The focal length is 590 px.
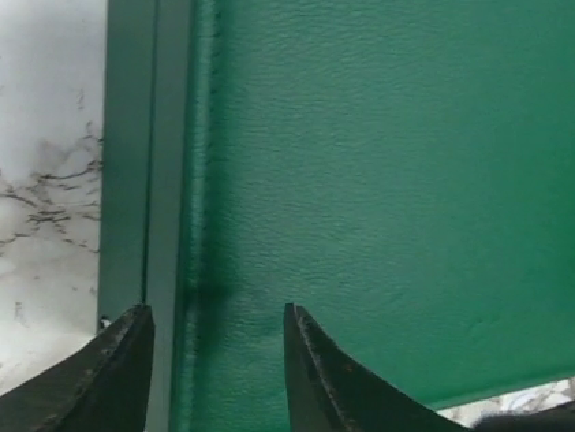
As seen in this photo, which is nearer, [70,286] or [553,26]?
[553,26]

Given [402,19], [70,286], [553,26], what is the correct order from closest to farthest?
[402,19] < [553,26] < [70,286]

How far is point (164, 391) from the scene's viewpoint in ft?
0.55

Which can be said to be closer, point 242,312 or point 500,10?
point 242,312

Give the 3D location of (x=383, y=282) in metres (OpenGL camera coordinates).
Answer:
(0.030, -0.022, -0.192)

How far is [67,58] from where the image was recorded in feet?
0.68

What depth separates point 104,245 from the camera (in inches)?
8.87

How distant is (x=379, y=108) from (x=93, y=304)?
14.1 centimetres

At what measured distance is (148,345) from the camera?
0.421ft

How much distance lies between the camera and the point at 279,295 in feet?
0.57

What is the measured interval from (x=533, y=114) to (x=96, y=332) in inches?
7.37

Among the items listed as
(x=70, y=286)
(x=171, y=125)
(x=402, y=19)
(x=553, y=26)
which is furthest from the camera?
(x=70, y=286)

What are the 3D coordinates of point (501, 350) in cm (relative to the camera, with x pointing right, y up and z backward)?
(8.3, -5.2, -23.2)

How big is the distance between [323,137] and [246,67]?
0.101 feet

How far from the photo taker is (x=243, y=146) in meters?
0.16

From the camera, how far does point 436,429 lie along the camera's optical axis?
7.5cm

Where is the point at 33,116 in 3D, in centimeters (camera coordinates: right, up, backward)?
(-9.1, 3.5, -20.7)

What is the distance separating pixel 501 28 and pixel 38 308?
0.20 m

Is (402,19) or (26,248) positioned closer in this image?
(402,19)

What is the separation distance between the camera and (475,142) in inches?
7.82

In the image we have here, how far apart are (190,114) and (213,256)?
3.8cm

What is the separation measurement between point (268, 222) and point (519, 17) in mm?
107

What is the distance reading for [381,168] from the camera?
18.2 centimetres
